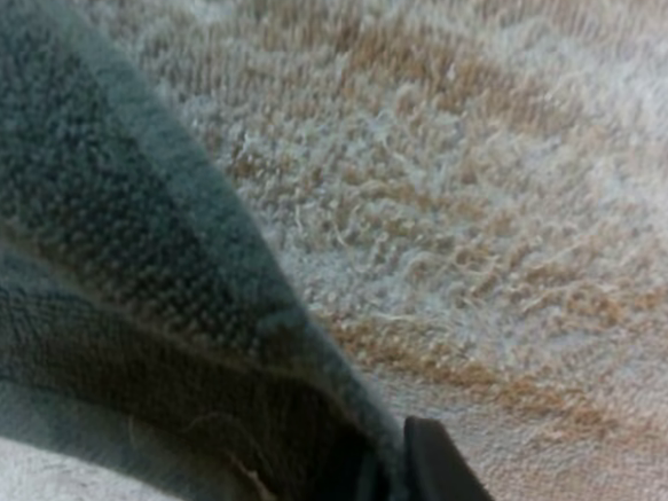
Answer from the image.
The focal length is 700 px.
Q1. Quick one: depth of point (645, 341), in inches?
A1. The depth is 7 in.

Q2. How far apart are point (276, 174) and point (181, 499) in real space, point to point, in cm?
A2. They're about 8 cm apart.

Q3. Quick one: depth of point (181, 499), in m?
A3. Close to 0.16 m.

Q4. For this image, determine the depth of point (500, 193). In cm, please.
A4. It's about 17 cm away.

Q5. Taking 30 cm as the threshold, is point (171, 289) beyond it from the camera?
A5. No

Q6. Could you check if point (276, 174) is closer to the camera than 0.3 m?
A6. Yes

